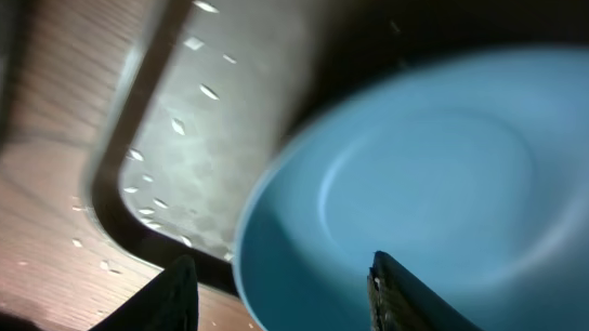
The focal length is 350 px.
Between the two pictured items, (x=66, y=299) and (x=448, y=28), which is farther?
(x=66, y=299)

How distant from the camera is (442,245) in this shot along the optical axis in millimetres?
222

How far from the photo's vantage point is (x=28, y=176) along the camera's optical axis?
0.188 meters

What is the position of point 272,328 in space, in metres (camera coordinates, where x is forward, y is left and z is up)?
(0.187, 0.012, -0.086)

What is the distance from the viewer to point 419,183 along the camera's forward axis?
0.646 ft

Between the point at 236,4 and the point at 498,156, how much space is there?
0.151 metres

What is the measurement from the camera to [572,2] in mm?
149

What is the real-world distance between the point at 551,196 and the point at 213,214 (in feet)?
0.609

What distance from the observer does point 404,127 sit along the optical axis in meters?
0.176

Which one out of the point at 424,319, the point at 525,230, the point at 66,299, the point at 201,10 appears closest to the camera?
the point at 424,319

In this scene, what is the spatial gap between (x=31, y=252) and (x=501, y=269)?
298 mm

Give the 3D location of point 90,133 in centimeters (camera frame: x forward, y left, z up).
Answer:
(17.3, 10.4, 1.6)

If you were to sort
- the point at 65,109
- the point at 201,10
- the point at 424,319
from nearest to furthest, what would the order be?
the point at 424,319
the point at 201,10
the point at 65,109

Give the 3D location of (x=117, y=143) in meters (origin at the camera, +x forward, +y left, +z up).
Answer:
(0.176, 0.091, 0.011)

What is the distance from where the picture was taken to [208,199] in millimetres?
199

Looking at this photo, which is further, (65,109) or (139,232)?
(139,232)

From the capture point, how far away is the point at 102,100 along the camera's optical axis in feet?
0.536

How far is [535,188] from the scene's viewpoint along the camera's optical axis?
0.195m

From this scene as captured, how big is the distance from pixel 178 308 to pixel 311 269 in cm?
14.7

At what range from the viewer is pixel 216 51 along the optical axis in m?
0.154

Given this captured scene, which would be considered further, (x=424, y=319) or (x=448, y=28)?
(x=448, y=28)

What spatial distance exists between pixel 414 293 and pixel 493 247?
17.9cm

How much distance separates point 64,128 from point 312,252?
0.500 feet
